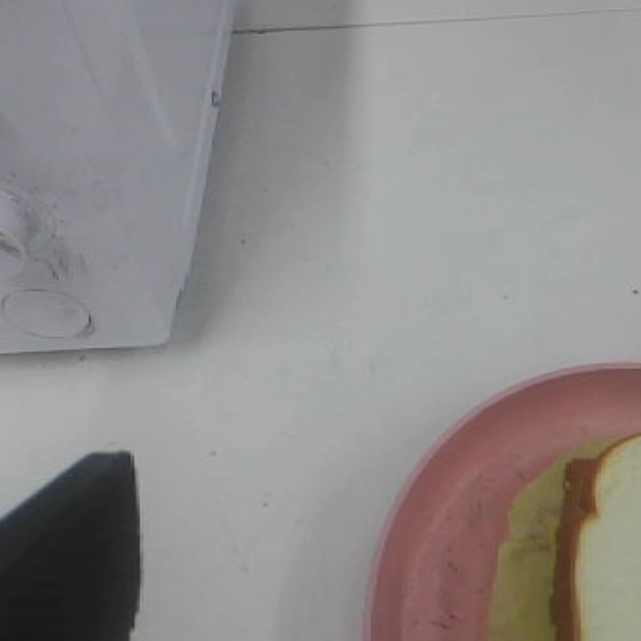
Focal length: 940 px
**Question:** Do the fingers need to come up or go down in the wrist cam's view to aim at the plate at column 439, row 558?
(A) down (B) up
**Answer:** A

**Question:** The sandwich at column 640, row 613 — how much sideways and how much up or down to line up?
(A) right by 7.7 cm, then down by 14.1 cm (B) left by 7.7 cm, then down by 14.1 cm (C) left by 7.7 cm, then up by 14.1 cm (D) right by 7.7 cm, then up by 14.1 cm
**Answer:** A

**Question:** Tell me whether the jaws would still fall short of the sandwich at column 640, row 613 once pushed 32 cm along their axis.
(A) No (B) Yes
**Answer:** A

**Question:** How far forward of the tool tip is the plate at column 439, row 558, along the tool axis?
(A) 9.8 cm (B) 14.1 cm (C) 20.3 cm (D) 6.8 cm
**Answer:** C

**Question:** The plate at column 439, row 558 is on the left or the right of the end effector?
(A) right (B) left
**Answer:** A

